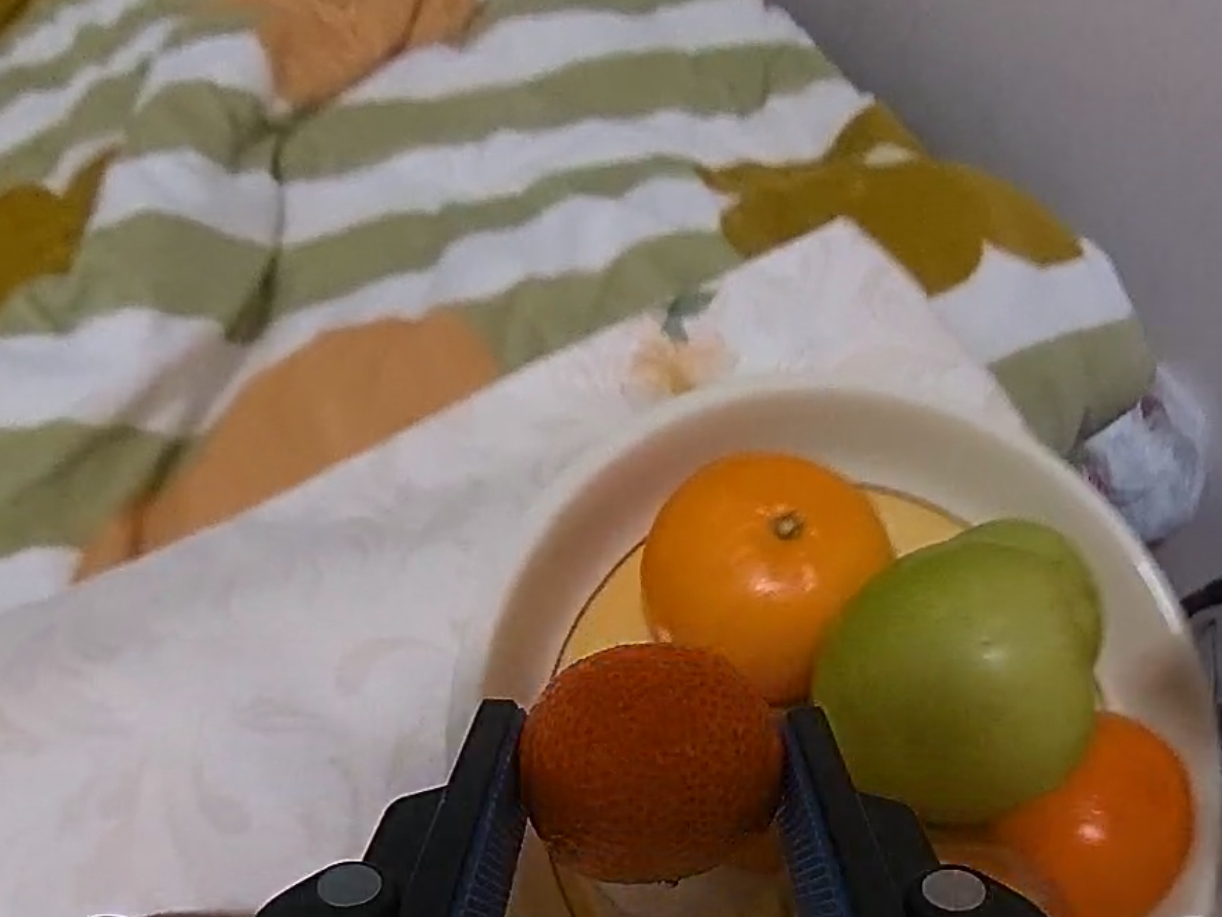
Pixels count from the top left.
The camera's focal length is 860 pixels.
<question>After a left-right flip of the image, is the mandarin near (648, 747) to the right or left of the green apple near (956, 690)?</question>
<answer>Right.</answer>
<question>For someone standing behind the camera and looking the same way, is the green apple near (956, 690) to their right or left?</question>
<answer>Right.</answer>
